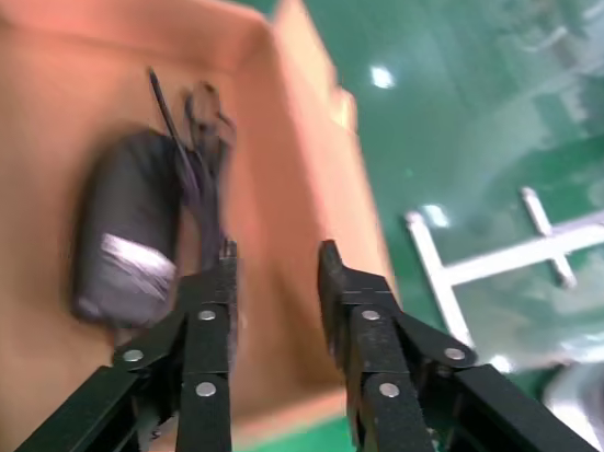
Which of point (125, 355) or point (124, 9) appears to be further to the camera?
point (124, 9)

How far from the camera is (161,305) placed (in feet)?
0.77

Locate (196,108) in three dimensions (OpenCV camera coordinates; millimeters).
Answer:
(-70, -77, 313)

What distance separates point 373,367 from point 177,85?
0.27 meters

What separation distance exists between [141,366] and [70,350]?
0.15 metres

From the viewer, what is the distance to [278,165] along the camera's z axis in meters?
0.31

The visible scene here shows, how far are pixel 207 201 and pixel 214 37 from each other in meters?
0.11

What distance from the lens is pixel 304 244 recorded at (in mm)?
293

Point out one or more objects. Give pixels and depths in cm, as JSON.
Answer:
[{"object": "mouse", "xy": [123, 244], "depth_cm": 23.1}]

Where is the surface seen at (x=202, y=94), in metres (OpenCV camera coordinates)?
(-0.068, -0.089, 0.320)

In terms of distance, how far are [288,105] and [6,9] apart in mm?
168

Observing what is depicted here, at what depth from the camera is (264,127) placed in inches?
12.59

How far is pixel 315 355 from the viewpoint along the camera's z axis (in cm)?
28.6

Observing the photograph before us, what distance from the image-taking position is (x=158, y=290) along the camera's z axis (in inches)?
9.30

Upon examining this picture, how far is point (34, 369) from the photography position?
0.20 m

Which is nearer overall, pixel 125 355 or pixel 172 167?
pixel 125 355

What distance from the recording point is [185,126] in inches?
11.93

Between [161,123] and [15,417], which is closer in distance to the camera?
[15,417]
